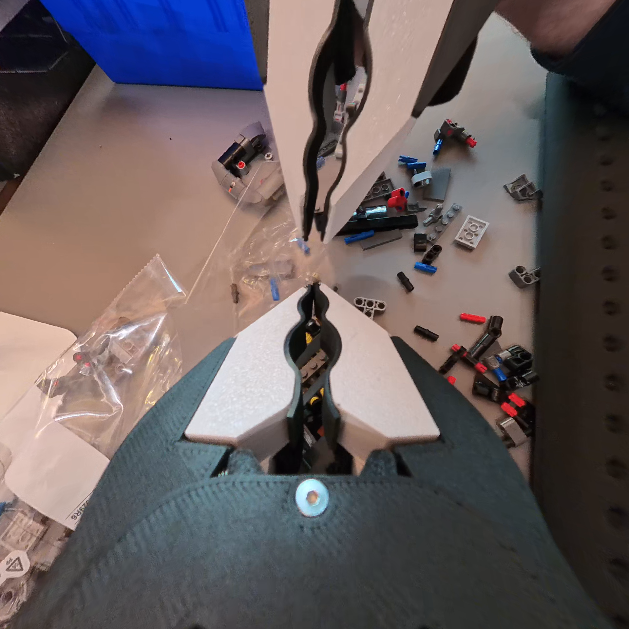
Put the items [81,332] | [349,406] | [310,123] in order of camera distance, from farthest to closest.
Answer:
[81,332]
[310,123]
[349,406]

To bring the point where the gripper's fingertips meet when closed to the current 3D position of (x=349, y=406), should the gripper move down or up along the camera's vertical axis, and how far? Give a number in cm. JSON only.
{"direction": "down", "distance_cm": 4.0}

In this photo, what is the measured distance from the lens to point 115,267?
9.45 inches

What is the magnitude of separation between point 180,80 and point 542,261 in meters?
0.394

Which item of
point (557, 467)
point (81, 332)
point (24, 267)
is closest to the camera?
point (557, 467)

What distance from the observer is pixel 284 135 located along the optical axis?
0.378ft

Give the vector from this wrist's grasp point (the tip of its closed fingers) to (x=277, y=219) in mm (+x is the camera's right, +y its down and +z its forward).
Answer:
(-33, -68, 81)

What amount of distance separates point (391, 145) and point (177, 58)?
0.996 feet

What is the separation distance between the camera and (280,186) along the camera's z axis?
0.758ft

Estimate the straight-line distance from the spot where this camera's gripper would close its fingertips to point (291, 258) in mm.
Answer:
76

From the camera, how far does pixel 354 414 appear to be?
68mm

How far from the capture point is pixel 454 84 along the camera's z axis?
4.47 inches

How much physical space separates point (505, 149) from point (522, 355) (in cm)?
17.6

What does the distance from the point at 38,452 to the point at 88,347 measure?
0.064 metres

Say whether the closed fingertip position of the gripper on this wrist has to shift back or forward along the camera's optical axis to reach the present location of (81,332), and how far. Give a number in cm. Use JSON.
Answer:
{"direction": "forward", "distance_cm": 7.4}

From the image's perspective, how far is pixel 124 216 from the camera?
257 millimetres

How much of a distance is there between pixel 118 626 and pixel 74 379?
0.186 m

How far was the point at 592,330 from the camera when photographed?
153mm

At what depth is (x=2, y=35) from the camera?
0.260 metres

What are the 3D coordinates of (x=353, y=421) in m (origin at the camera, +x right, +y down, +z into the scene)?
(0.010, 0.027, 0.067)

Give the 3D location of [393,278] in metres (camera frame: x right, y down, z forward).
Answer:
(0.061, -0.027, 0.202)

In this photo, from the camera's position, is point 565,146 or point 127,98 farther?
point 127,98

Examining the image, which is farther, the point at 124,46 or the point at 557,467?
the point at 124,46

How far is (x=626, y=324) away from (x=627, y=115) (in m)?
0.160

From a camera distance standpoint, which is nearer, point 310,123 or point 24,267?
point 310,123

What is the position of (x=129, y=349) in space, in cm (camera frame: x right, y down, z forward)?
(-13.7, 2.6, 19.6)

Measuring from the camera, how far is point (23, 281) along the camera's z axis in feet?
0.818
